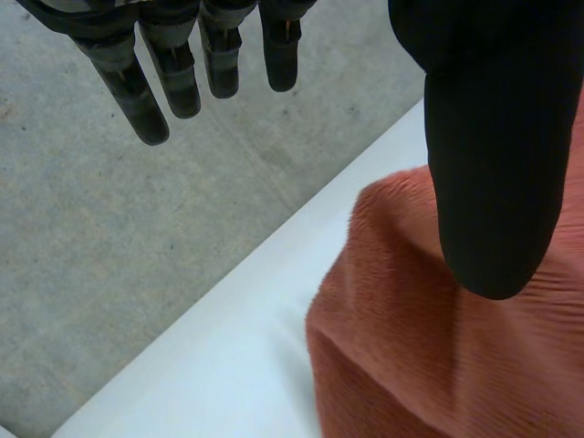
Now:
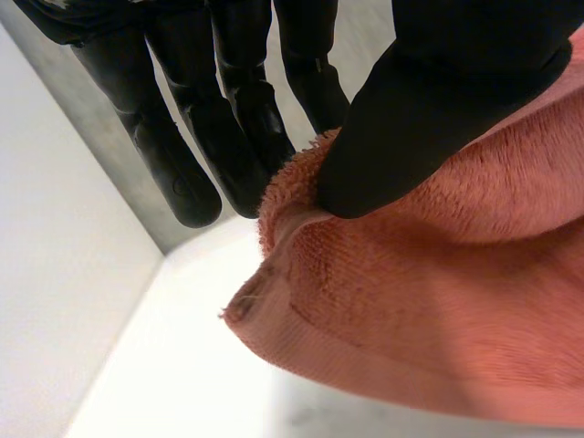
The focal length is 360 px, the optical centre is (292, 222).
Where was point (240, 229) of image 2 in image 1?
[132, 387]
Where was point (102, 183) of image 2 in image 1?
out of view
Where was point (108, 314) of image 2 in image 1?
out of view
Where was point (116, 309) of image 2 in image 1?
out of view
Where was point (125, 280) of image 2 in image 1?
out of view
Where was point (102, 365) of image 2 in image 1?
out of view
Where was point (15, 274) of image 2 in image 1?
out of view
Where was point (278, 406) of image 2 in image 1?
out of view
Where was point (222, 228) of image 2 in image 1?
[112, 387]
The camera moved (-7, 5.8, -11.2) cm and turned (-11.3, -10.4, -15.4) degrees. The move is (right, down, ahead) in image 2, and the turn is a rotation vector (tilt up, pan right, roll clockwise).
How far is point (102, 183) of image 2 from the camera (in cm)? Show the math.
Match in image 1: out of view, so can't triangulate
Depth by eye ~ 68.8 cm
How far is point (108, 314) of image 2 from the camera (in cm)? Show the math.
Match in image 1: out of view, so can't triangulate
Depth by eye ~ 52.6 cm
